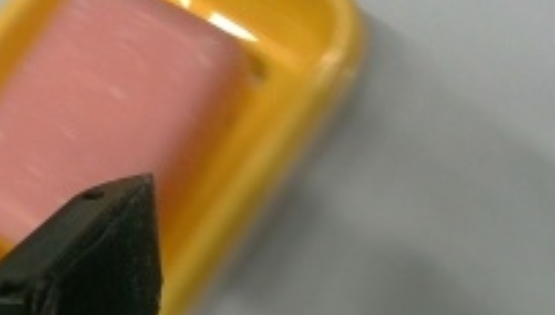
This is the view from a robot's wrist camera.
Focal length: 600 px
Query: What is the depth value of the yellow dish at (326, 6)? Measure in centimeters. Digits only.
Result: 17.0
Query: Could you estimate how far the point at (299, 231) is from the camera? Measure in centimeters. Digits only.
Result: 18.5
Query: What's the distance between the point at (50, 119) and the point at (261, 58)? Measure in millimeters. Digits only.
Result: 67
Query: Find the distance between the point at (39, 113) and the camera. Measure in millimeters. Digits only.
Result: 159
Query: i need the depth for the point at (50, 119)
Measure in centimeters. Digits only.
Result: 15.8
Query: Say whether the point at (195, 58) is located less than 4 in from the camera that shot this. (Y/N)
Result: N
